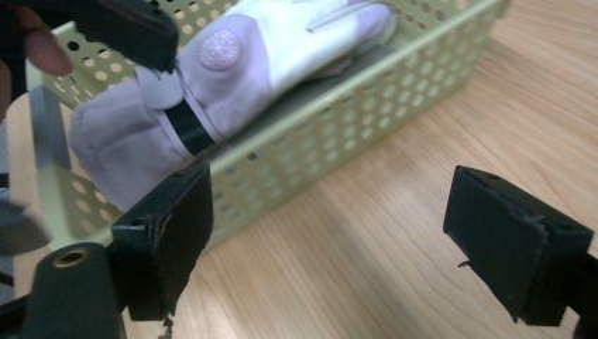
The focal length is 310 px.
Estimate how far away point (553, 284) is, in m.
0.063
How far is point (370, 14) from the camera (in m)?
0.207
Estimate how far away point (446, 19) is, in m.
0.234
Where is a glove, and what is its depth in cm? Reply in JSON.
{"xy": [165, 115], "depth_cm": 18.8}
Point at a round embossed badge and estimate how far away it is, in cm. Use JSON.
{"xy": [220, 45], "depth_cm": 20.4}
